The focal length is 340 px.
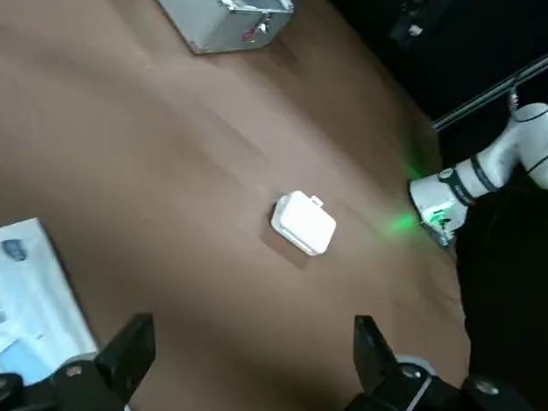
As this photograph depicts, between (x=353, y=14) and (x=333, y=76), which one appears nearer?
(x=333, y=76)

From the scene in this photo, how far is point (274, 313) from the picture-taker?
0.518 meters

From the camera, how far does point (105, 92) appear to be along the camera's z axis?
1.615ft

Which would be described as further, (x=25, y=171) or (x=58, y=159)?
(x=58, y=159)

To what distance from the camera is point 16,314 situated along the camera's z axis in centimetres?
30.9

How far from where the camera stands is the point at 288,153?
71.9cm

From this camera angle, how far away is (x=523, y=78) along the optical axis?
131.0 cm

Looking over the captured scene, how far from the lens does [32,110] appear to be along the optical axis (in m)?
0.413

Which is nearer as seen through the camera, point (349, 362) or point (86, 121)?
point (86, 121)

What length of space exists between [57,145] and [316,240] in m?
0.403

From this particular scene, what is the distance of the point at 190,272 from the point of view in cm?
45.6

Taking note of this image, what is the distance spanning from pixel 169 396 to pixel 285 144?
51.0 centimetres

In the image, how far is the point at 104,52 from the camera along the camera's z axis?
20.57 inches

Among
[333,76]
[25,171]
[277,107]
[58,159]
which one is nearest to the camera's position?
[25,171]

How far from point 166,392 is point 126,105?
0.392 meters

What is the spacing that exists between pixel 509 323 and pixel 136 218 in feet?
2.941

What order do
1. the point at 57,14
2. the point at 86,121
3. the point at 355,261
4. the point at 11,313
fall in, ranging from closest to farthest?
the point at 11,313, the point at 86,121, the point at 57,14, the point at 355,261

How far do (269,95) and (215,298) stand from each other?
487 millimetres

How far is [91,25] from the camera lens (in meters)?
0.529

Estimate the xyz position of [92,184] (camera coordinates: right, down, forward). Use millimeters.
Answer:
(-225, -26, 422)

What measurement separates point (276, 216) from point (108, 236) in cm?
27.0

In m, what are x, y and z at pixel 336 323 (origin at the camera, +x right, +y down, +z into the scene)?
(0.110, 0.206, 0.595)

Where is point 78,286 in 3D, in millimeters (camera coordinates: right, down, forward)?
(-210, 87, 364)
